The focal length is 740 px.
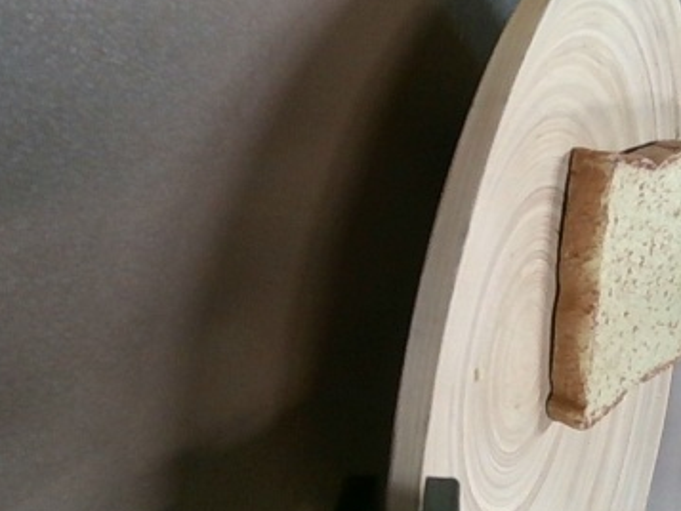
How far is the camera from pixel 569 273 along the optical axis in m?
0.283

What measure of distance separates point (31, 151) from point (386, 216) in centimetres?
10.7

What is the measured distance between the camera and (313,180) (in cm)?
18.2

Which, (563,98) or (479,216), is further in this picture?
(563,98)

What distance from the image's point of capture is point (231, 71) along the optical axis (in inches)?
6.13

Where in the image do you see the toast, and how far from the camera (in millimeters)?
(643, 281), 306 millimeters

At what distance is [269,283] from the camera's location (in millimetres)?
173

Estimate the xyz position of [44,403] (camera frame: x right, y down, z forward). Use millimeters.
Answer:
(-48, 25, 130)

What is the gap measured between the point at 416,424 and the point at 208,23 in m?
0.088

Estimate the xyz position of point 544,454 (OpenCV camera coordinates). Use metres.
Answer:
(0.087, 0.085, 0.304)

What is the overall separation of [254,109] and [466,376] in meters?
0.108

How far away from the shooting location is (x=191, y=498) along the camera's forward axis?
160 millimetres

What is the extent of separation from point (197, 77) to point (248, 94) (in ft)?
0.047

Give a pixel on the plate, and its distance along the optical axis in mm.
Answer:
[498, 376], 254 mm

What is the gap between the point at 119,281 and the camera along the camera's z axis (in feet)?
0.457

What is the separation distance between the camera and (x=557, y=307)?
289 mm

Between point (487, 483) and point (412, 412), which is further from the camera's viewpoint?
point (487, 483)

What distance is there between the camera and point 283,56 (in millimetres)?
168

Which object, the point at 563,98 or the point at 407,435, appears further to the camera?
the point at 563,98
